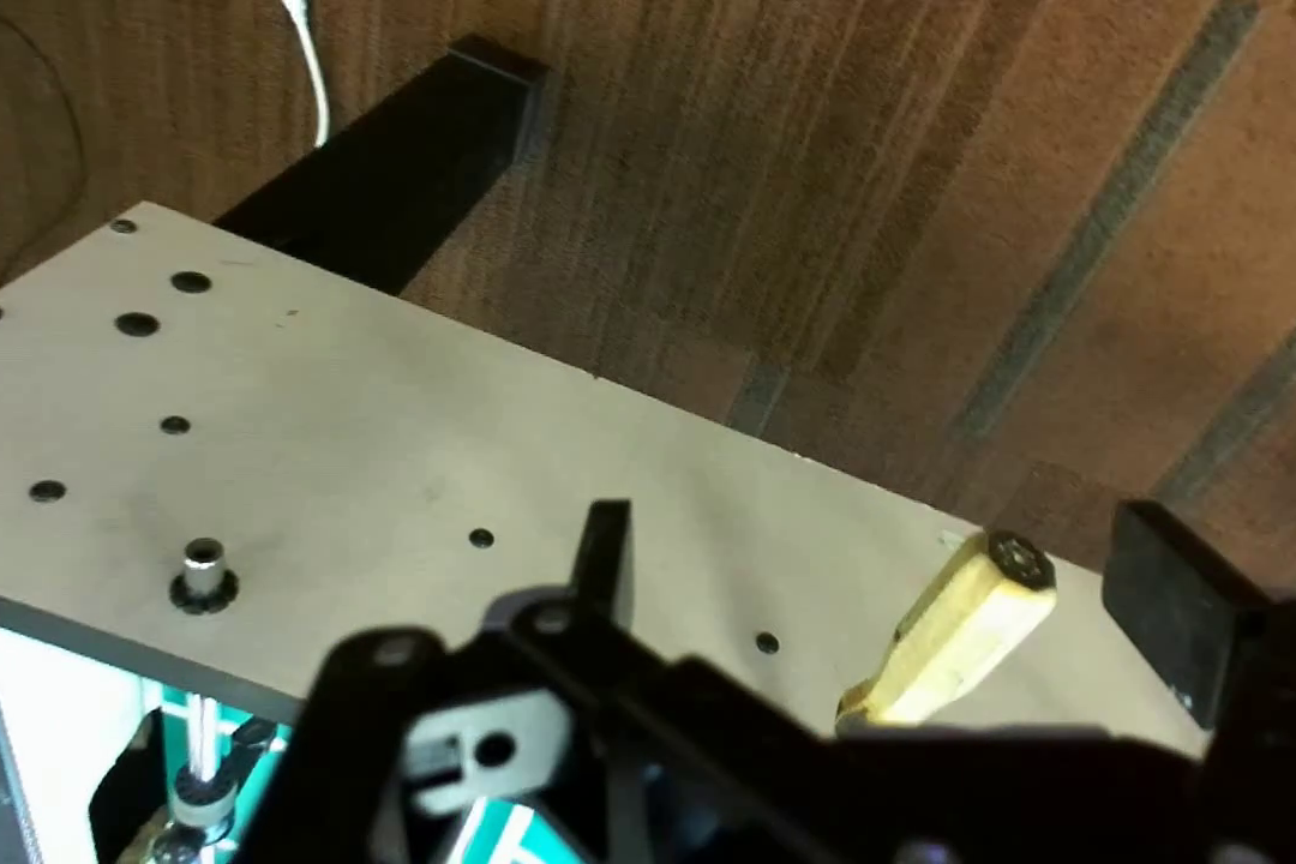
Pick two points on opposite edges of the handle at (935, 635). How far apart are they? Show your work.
Physical size ≈ 3.7 cm
Edges: (907, 613), (986, 676)
Size in the image = √((986 − 907)² + (676 − 613)²) = 101 px
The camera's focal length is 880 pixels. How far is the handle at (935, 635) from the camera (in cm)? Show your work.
Depth = focal length × physical size ÷ size in the image = 880 × 3.7 ÷ 101 = 32.2 cm
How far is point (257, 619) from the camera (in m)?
0.40
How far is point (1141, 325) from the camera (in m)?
1.19
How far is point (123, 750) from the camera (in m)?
0.54
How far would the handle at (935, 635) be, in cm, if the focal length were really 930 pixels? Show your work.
Depth = focal length × physical size ÷ size in the image = 930 × 3.7 ÷ 101 = 34.1 cm
